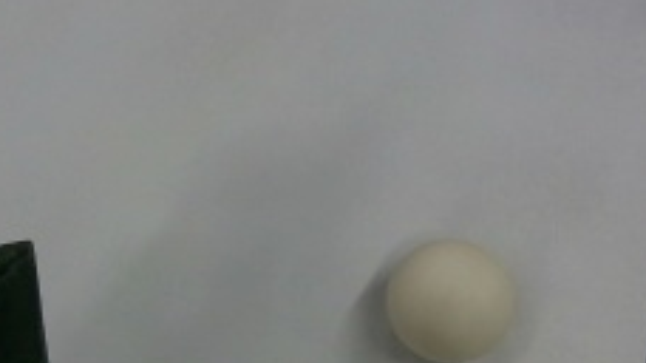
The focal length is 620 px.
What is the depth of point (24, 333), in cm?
8.0
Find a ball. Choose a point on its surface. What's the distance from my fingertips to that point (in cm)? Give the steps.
Where the fingertips would meet: pixel (341, 285), depth ~ 11.4 cm
Ball: pixel (451, 299), depth ~ 18.4 cm
Forward = object depth - fingertip depth = 18.4 - 11.4 = 7.0 cm
Right of the fingertips ~ 3.9 cm
Down from the fingertips ~ 0.9 cm
Total distance = sqrt(forward**2 + right**2 + down**2) = sqrt(7.0**2 + 3.9**2 + 0.9**2) = 8.1 cm
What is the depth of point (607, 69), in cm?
25.1
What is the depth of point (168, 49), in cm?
27.8
